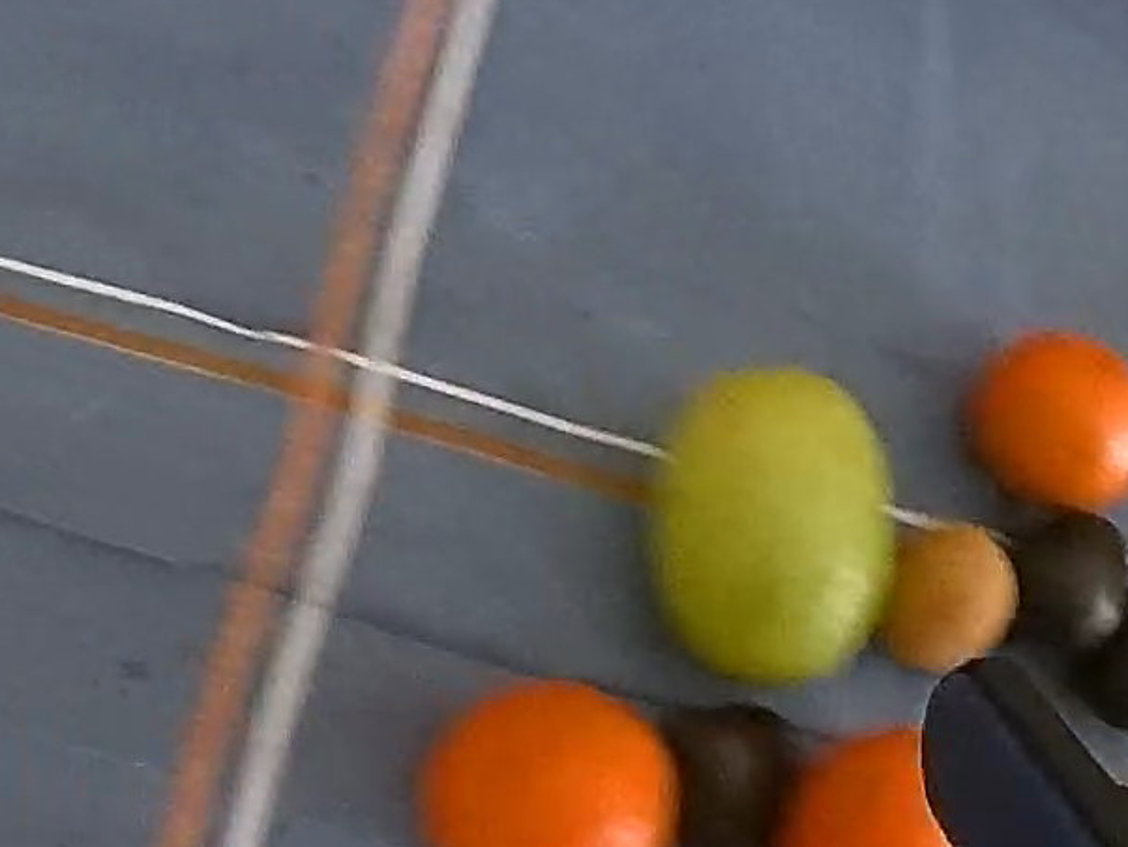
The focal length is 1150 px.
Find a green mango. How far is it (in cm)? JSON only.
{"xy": [765, 525], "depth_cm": 16.6}
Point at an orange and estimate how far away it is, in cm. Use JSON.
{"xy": [546, 797], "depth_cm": 14.9}
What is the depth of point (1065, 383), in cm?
18.8
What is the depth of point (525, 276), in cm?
21.2
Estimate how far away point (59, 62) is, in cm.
21.8
